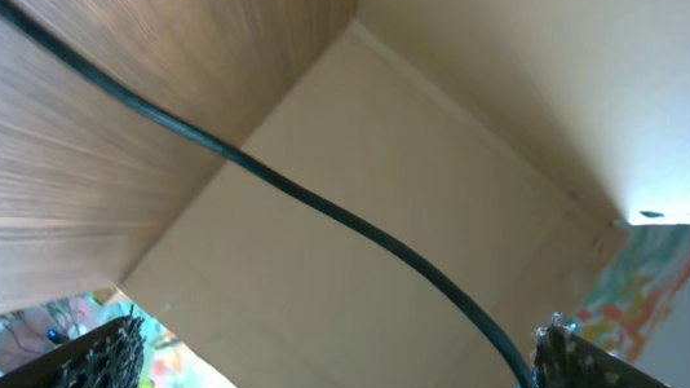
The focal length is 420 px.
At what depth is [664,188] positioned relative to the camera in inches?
27.43

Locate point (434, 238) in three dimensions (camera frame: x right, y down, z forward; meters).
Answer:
(0.194, 0.096, 0.905)

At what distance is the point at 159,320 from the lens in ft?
2.960

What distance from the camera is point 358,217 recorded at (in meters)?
0.909

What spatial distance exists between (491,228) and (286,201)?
44.8 cm

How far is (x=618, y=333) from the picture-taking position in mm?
2427

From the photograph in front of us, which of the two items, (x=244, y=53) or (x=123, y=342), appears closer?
(x=123, y=342)

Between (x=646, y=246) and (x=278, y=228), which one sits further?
(x=646, y=246)

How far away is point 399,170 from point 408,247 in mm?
169

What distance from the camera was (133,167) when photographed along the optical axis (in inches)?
23.78

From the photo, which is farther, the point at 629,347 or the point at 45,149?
the point at 629,347

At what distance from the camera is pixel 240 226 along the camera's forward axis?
35.66 inches

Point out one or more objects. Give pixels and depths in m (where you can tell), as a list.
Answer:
- beige wall [474, 128]: 0.915 m
- held cable [318, 206]

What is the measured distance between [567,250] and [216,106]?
0.773 meters

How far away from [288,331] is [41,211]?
544 millimetres

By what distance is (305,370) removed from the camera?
895mm

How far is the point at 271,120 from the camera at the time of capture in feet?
3.013

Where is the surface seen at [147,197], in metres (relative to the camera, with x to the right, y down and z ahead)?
(-0.335, 0.005, 0.711)
